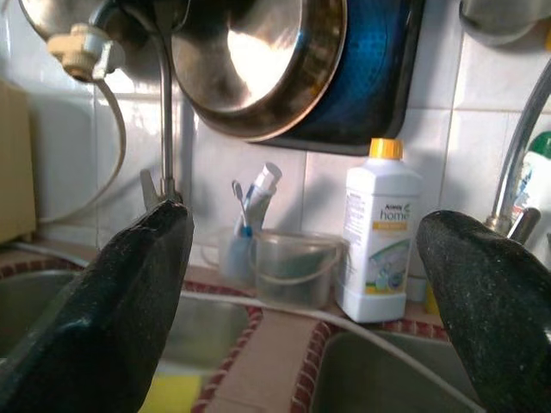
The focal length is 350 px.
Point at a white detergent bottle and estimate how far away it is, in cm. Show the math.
Pixel: (383, 188)
Opposite edges: (368, 322), (388, 138)
Size in the image = sqrt((388 - 368)^2 + (322 - 138)^2) = 185 px
Actual size ≈ 22.9 cm
Distance from the camera = focal length * actual size / size in the image = 350 * 22.9 / 185 = 43.3 cm
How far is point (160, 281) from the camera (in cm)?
7.6
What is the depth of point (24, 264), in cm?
54.7
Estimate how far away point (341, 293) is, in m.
0.45
